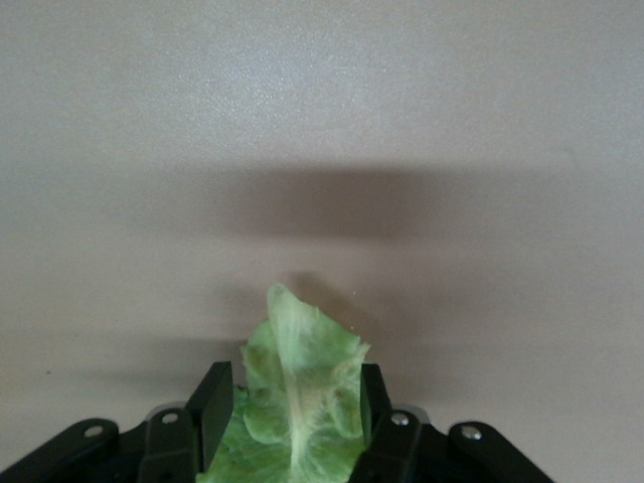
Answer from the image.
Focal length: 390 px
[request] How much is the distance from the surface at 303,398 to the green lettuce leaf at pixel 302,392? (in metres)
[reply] 0.003 metres
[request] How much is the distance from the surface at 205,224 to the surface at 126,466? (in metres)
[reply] 0.091 metres
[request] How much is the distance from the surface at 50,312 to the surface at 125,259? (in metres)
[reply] 0.046 metres
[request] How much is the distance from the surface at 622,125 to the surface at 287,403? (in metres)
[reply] 0.174 metres
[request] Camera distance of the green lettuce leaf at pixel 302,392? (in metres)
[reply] 0.153 metres
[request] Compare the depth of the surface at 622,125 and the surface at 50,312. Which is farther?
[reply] the surface at 50,312
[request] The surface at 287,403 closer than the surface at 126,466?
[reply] no
